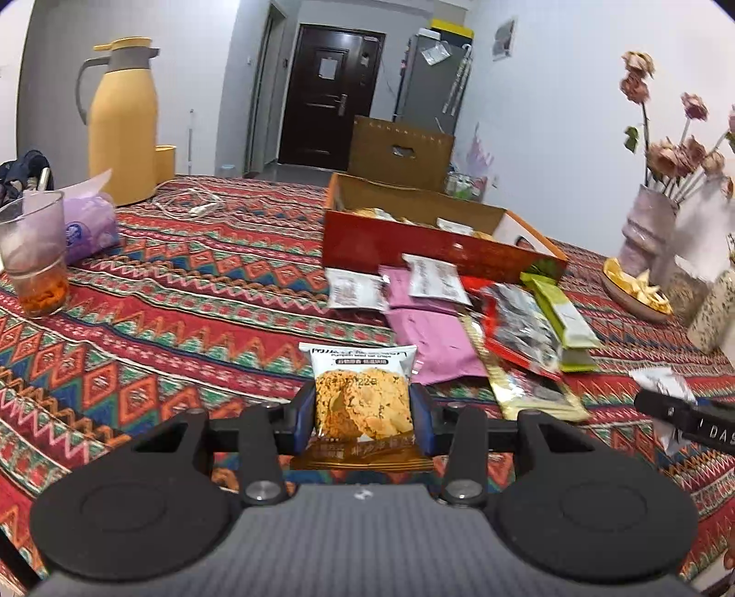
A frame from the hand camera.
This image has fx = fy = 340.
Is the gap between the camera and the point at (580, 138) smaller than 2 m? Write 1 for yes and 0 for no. 1
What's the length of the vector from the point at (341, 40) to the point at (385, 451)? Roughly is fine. 5.1 m
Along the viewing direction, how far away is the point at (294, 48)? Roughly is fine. 3.7 m
